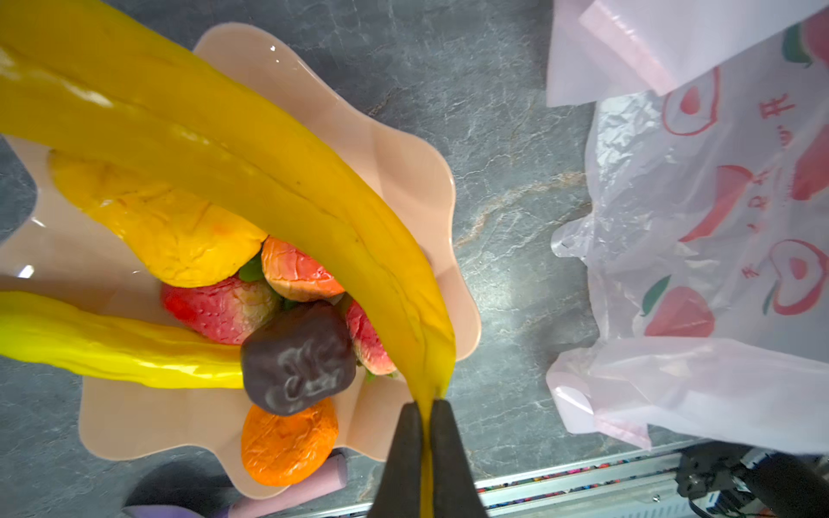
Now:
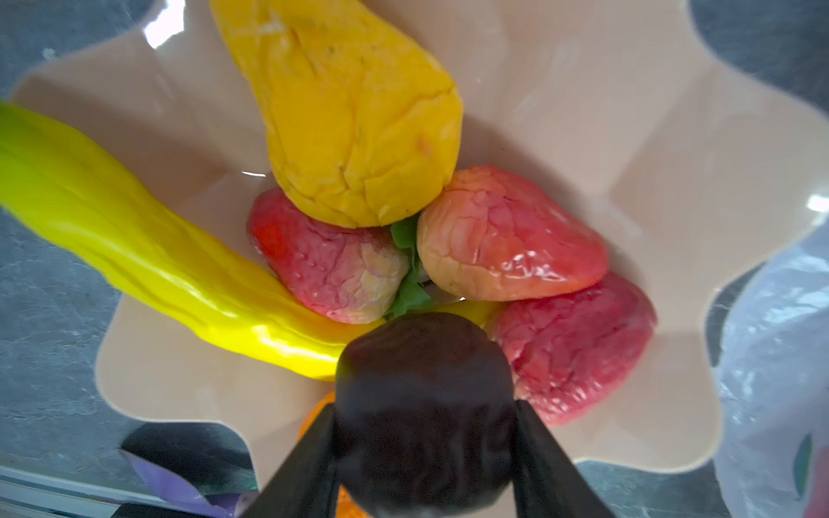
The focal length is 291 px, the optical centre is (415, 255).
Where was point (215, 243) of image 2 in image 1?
[133, 324]
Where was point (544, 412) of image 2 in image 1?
[377, 356]
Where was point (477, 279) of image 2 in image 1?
[303, 288]
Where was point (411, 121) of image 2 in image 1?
[209, 219]
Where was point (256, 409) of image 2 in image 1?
[212, 426]
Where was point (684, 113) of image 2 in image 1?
[382, 151]
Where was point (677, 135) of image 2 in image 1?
[388, 162]
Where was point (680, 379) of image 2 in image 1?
[457, 299]
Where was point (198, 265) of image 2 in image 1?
[123, 342]
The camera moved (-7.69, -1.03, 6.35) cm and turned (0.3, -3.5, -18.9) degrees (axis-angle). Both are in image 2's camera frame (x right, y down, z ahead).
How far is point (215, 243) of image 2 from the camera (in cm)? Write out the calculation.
Same point in image 1: (133, 324)
Lens distortion: small
Corrected for the turn = (133, 324) rotated by (-0.3, 3.5, 18.9) degrees = (158, 235)
Parallax in x = 158 - 215 = -57 px
Pixels from centre = 158 - 415 = -257 px
Depth = (focal length * move right - pixels from centre * move ahead) / parallax = (291 * (-7.69) - (-257) * 6.35) / (-57) = (-2237.79 - (-1631.95)) / (-57) = -605.84 / (-57) = 10.6 cm
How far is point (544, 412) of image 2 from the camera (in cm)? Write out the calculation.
Same point in image 1: (377, 356)
Lens distortion: small, but non-square pixels can throw off triangulation
Estimated depth ~ 10.8 cm
